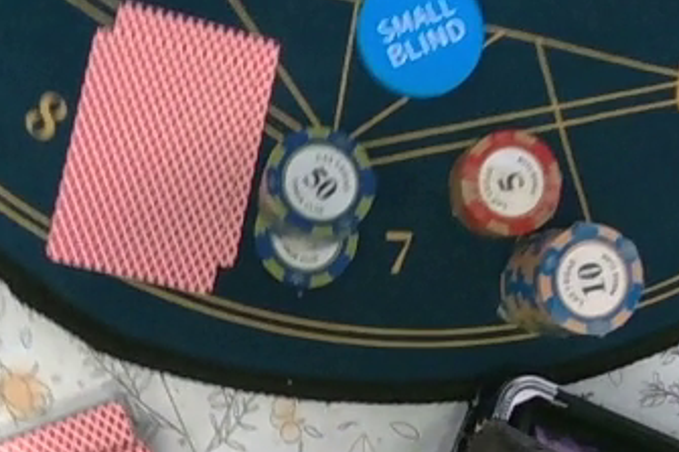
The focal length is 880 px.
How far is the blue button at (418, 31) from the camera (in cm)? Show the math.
Physical span: about 5.0 cm
Edges: (357, 31), (483, 31)
Span in the image = 483 - 357 = 126 px
Distance from the camera = focal length * physical span / span in the image = 880 * 5.0 / 126 = 34.9 cm
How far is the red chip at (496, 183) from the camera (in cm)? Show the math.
Physical span: about 4.3 cm
Edges: (450, 183), (560, 183)
Span in the image = 560 - 450 = 110 px
Distance from the camera = focal length * physical span / span in the image = 880 * 4.3 / 110 = 34.4 cm
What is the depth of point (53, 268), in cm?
32.4
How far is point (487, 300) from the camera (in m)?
0.35
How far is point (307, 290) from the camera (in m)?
0.34
